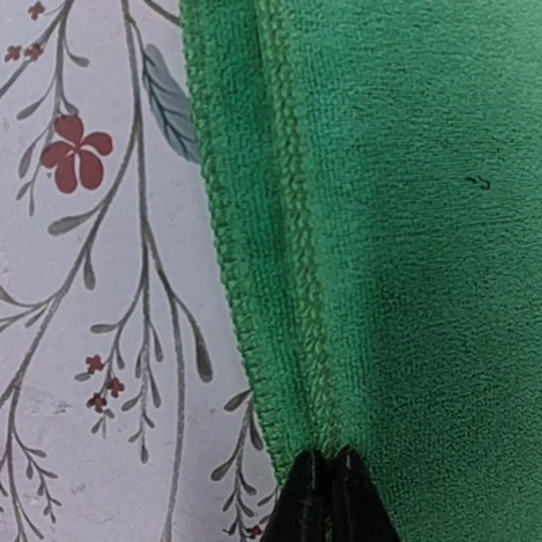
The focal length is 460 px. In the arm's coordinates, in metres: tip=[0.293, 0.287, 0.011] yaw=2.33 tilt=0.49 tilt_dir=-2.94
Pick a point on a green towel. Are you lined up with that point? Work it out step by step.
Green towel: at (441, 114)
Spot straight below the gripper: (325, 465)
Gap right in the image ≈ 0.028 m
Gap up in the image ≈ 0.078 m
Image right, in the arm's axes = (cos(yaw), sin(yaw)) = (cos(2.33), sin(2.33)) = (-0.688, 0.725)
Image up, in the arm's axes = (-sin(yaw), cos(yaw)) = (-0.725, -0.688)
Move = gap right × image right + gap up × image up = 0.028 × (-0.688, 0.725) + 0.078 × (-0.725, -0.688) = (-0.076, -0.033) m
Target = tip + move = (0.293, 0.287) + (-0.076, -0.033) = (0.217, 0.254) m
Length of the move = √((-0.076)² + (-0.033)²) = 0.083 m
Lined up (within 0.02 m)? 0.083 ≥ 0.02, so no
